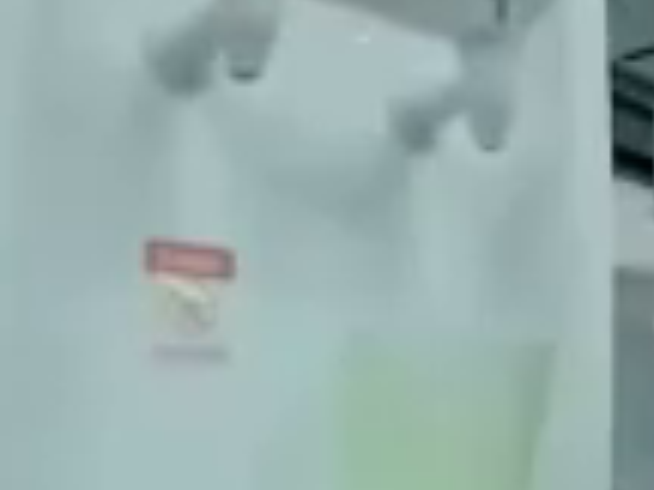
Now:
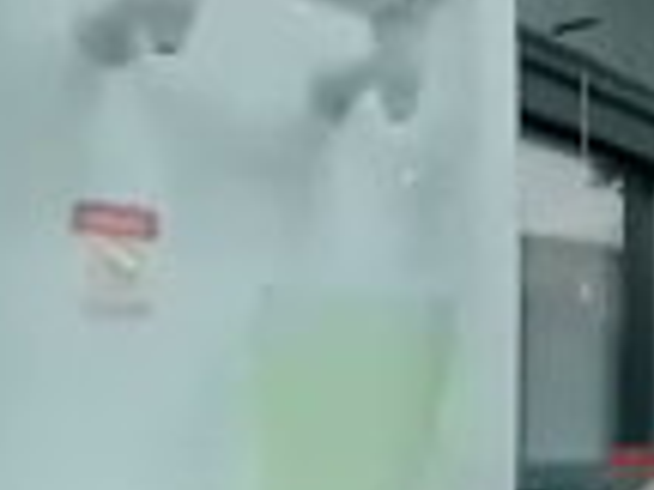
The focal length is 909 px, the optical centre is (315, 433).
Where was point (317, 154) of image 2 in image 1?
[402, 186]
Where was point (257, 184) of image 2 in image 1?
[338, 219]
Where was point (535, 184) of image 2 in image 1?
[619, 216]
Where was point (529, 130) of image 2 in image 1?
[616, 160]
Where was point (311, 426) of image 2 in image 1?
[399, 477]
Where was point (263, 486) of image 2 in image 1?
out of view
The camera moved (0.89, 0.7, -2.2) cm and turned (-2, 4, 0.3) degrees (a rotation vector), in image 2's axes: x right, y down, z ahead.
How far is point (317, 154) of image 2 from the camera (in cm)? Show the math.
Same point in image 1: (402, 186)
Lens distortion: too large to triangulate
Depth by eye ≈ 38.0 cm
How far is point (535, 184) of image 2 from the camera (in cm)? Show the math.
Same point in image 1: (619, 216)
Lens distortion: too large to triangulate
Depth by eye ≈ 154.1 cm
